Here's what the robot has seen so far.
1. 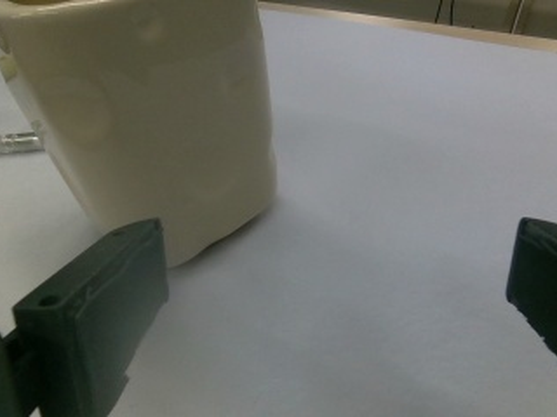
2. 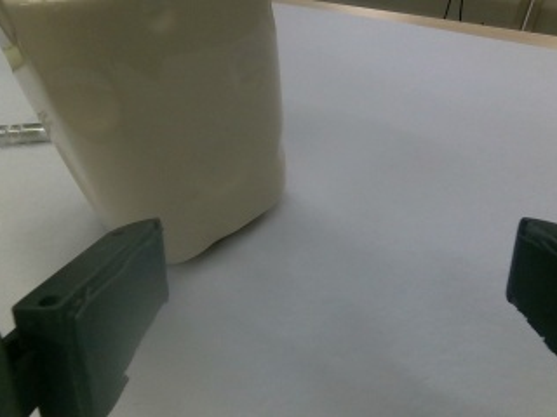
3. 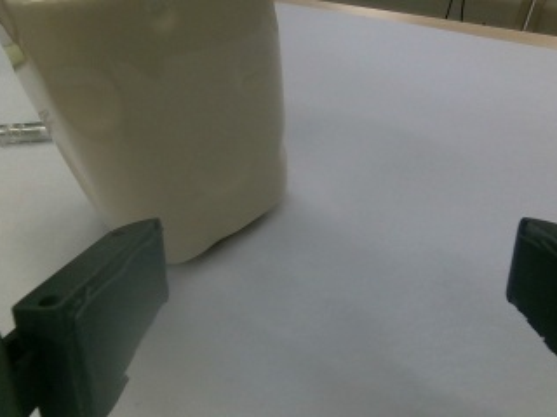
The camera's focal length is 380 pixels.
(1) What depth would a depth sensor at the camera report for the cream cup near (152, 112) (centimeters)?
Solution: Looks like 11.7 centimeters.
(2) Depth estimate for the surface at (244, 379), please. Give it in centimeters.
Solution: Looks like 12.9 centimeters.
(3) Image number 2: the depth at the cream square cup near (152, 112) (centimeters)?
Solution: That's 11.7 centimeters.
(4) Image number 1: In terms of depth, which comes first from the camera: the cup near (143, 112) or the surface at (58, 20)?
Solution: That would be the surface at (58, 20).
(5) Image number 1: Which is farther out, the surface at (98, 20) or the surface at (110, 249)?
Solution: The surface at (98, 20).
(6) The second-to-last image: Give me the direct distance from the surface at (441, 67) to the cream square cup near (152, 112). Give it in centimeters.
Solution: approx 26.4 centimeters
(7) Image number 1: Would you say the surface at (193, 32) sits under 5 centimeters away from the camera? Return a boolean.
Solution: false
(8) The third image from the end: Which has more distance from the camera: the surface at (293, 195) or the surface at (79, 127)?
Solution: The surface at (293, 195) sits farther back.
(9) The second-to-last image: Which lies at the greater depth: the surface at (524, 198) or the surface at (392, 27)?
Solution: The surface at (392, 27) sits farther back.
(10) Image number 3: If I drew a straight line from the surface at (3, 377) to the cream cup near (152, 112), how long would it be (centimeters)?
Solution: Somewhere around 8.1 centimeters.
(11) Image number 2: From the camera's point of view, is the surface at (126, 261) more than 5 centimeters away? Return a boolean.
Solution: true
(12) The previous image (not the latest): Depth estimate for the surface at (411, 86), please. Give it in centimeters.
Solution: 27.8 centimeters or so.
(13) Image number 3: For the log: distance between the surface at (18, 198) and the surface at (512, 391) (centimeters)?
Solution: That's roughly 24.3 centimeters.
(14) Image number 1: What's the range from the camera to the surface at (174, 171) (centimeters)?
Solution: It's about 13.7 centimeters away.
